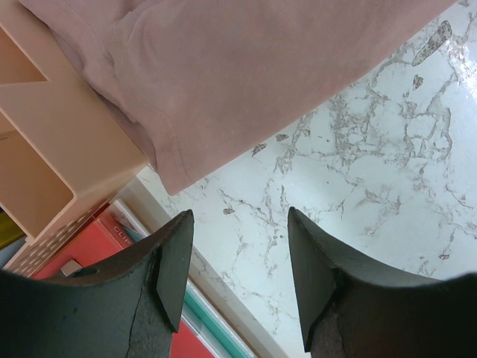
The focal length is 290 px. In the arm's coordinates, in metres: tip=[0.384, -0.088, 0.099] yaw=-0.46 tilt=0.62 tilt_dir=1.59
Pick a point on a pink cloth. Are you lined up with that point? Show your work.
Pink cloth: pixel (207, 76)
Where the gripper would land if lowered vertically: (275, 169)
Error right in the image ≈ -0.049 m
Error up in the image ≈ 0.068 m
Image right, in the arm's axes = (cos(yaw), sin(yaw)) = (cos(-0.46), sin(-0.46)) = (0.896, -0.444)
Image up, in the arm's axes = (-sin(yaw), cos(yaw)) = (0.444, 0.896)
Move = error right × image right + error up × image up = -0.049 × (0.896, -0.444) + 0.068 × (0.444, 0.896) = (-0.014, 0.083) m
Goal = tip + move = (0.384, -0.088) + (-0.014, 0.083) = (0.370, -0.005) m
Distance to move = √((-0.014)² + 0.083²) = 0.084 m
Lined up (within 0.02 m)? 0.084 ≥ 0.02, so no
